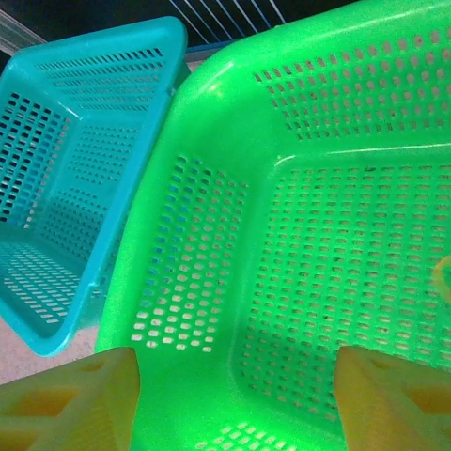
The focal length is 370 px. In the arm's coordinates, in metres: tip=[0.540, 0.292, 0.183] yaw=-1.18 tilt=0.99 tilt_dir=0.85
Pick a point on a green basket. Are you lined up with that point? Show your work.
Green basket: at (333, 199)
Where the gripper would land if lowered straight down: (387, 371)
Error right in the picture ≈ -0.017 m
Error up in the picture ≈ 0.116 m
Picture right, in the arm's axes = (cos(yaw), sin(yaw)) = (cos(-1.18), sin(-1.18)) = (0.381, -0.925)
Picture up, in the arm's axes = (-sin(yaw), cos(yaw)) = (0.925, 0.381)
Move = error right × picture right + error up × picture up = -0.017 × (0.381, -0.925) + 0.116 × (0.925, 0.381) = (0.101, 0.060) m
Target = tip + move = (0.540, 0.292) + (0.101, 0.060) = (0.641, 0.352) m
Length of the move = √(0.101² + 0.060²) = 0.117 m
Lined up (within 0.02 m)? 0.117 ≥ 0.02, so no
